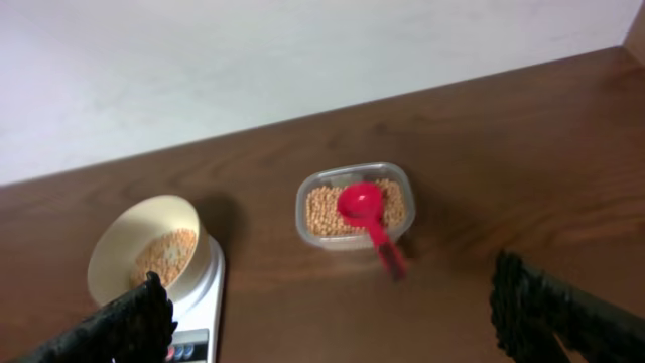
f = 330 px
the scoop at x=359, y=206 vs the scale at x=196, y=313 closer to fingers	The scoop.
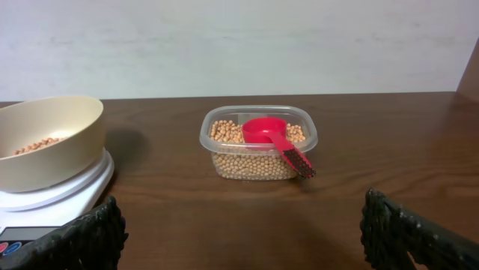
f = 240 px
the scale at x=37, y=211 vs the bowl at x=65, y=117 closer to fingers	The scale.
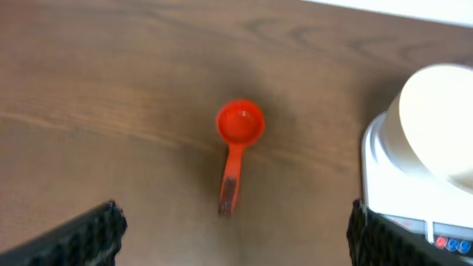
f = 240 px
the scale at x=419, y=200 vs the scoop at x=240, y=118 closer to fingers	The scoop.
